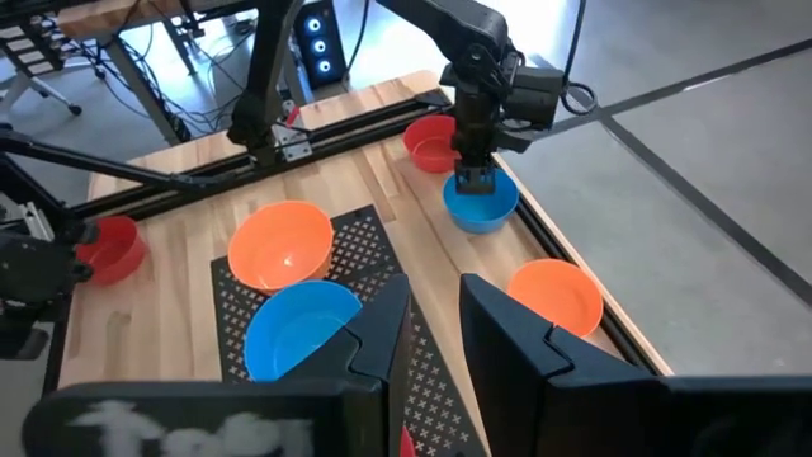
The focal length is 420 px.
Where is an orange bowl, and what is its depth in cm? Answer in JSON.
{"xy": [281, 245], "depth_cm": 50.2}
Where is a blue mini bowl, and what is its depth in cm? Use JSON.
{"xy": [480, 211], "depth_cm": 68.2}
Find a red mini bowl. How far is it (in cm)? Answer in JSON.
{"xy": [426, 137], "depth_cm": 80.3}
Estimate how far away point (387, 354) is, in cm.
6.6
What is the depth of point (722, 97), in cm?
206.8
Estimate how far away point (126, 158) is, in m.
2.26
